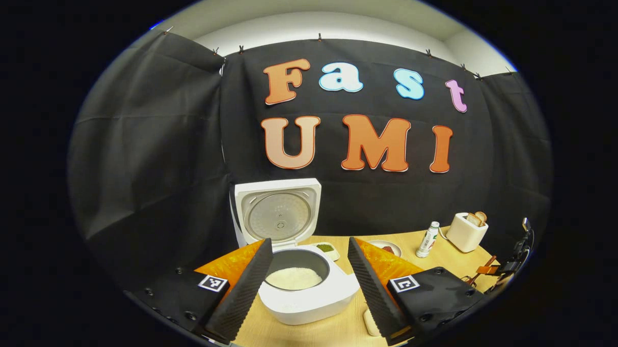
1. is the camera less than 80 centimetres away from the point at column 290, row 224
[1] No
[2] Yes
2
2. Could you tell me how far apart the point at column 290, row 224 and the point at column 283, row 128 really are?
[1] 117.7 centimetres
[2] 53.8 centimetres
2
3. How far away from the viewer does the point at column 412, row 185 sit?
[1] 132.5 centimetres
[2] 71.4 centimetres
2
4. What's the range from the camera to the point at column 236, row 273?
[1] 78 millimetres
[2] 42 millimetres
1
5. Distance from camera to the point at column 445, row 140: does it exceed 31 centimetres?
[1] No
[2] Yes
2
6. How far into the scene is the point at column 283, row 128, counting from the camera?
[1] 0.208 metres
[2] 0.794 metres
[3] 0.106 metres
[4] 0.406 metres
2
